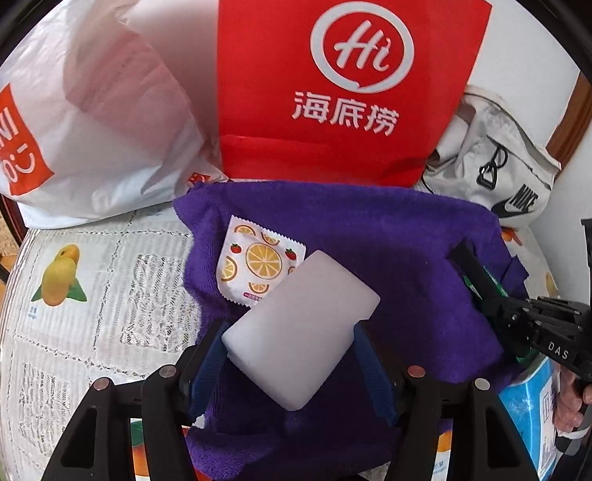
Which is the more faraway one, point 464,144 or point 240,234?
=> point 464,144
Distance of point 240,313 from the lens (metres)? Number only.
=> 0.143
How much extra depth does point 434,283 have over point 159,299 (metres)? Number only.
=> 0.047
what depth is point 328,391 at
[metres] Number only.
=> 0.135
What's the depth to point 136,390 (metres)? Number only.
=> 0.059
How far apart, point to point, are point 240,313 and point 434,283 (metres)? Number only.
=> 0.179
